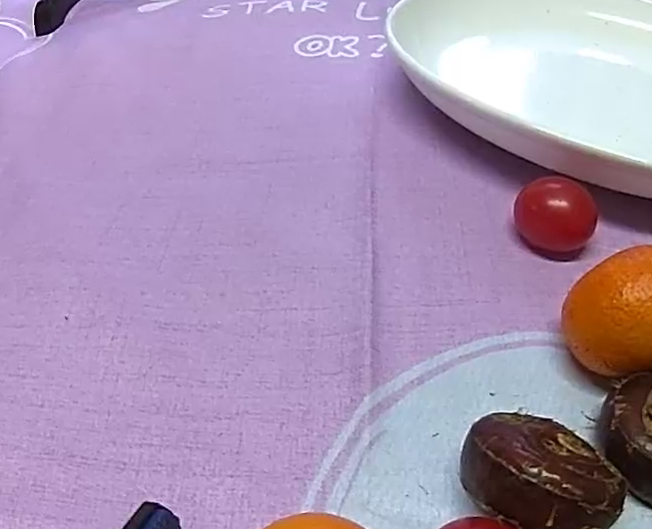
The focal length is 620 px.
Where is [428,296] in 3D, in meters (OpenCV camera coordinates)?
(0.035, 0.011, 0.205)

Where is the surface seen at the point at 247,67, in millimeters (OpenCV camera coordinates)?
(-48, -114, 343)

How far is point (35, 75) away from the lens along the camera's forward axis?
36.8 centimetres

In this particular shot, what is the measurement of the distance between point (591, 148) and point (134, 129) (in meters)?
0.217

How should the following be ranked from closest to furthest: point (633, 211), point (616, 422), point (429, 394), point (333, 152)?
1. point (616, 422)
2. point (429, 394)
3. point (633, 211)
4. point (333, 152)

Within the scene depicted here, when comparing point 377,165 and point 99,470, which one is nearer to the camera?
point 99,470

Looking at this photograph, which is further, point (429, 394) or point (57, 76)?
point (57, 76)

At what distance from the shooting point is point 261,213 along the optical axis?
0.243m

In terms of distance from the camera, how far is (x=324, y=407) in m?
0.176

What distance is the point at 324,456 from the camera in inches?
6.47

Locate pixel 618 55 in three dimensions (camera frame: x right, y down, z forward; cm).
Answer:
(18.1, -14.1, 34.8)

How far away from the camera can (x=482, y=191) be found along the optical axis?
0.810 feet

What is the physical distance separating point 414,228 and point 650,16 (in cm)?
28.1

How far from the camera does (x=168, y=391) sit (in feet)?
0.600

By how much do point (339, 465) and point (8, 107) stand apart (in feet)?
1.014

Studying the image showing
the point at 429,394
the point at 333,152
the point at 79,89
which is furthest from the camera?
the point at 79,89

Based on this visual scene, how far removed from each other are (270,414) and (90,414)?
0.058m

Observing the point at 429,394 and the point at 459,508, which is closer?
the point at 459,508

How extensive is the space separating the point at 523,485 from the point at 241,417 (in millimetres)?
86

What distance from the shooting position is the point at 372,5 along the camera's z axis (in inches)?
15.85

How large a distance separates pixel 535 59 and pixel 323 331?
237mm

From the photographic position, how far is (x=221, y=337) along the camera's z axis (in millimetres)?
197

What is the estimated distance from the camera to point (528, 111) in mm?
288
